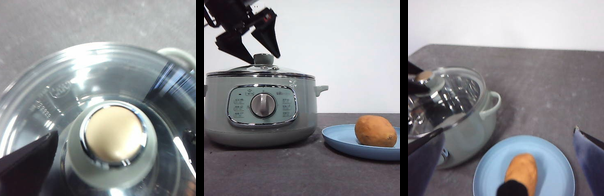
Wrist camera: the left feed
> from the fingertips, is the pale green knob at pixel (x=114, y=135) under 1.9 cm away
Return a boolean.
True
